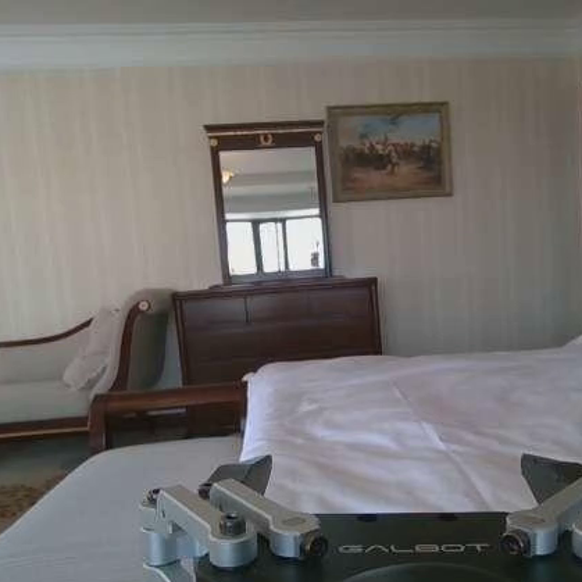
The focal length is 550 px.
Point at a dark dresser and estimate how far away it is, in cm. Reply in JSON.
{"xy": [236, 327], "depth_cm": 308.6}
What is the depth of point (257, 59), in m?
3.415
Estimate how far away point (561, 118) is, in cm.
371.9
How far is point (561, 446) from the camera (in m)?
0.768
